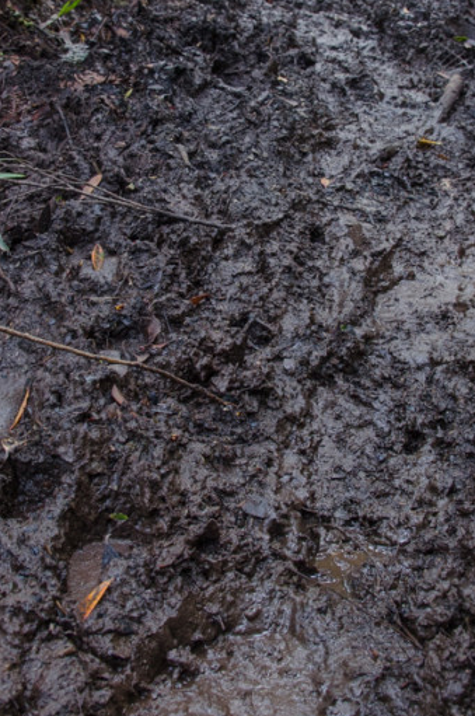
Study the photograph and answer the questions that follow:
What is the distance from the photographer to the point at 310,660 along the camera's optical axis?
1562mm

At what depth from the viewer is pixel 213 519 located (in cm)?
180

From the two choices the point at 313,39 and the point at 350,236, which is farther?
the point at 313,39

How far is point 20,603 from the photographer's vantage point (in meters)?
1.57

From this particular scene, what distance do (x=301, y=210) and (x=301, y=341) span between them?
0.70 meters

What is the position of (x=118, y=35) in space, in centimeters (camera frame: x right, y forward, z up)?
(-60, 327, 162)

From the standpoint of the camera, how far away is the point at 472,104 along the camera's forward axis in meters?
3.31

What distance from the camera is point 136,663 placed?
154 cm

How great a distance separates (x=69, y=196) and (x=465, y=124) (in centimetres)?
195

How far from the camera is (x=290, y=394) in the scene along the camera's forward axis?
2.10 m

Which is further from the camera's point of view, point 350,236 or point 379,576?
point 350,236

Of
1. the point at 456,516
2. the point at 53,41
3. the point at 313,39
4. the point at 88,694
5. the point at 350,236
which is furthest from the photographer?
the point at 313,39

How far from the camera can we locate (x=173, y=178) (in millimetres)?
2648

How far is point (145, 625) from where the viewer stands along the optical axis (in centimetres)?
160

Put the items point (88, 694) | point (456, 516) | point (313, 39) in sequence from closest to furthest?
1. point (88, 694)
2. point (456, 516)
3. point (313, 39)

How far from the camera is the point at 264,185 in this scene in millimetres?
2756

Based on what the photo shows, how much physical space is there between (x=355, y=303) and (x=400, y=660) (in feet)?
3.86

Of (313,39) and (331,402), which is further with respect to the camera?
(313,39)

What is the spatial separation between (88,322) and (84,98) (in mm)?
1239

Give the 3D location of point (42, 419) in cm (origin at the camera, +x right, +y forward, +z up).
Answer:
(-52, 188, -15)

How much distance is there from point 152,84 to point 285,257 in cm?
118

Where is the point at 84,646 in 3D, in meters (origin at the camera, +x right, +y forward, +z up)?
(-0.32, 1.54, -0.59)

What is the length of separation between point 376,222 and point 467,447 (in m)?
1.11
